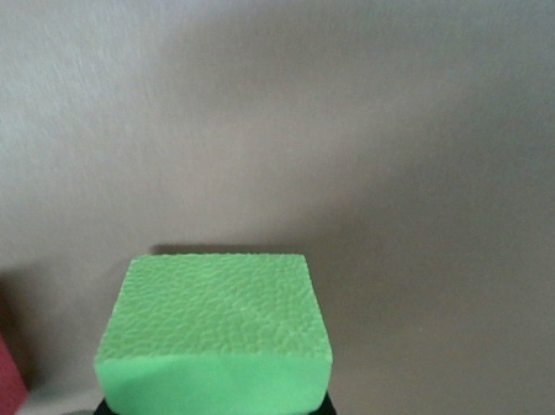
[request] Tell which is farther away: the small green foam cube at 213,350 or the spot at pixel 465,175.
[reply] The spot at pixel 465,175, I'd say.
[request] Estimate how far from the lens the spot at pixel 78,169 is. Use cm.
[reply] It's about 16.9cm away.
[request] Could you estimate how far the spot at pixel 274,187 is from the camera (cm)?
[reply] The spot at pixel 274,187 sits about 17.6cm away.
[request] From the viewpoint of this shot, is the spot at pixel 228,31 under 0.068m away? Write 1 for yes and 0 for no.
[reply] 0
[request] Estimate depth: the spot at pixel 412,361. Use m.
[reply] Roughly 0.202m.
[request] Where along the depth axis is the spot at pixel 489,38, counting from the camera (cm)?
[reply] It's 16.8cm away.
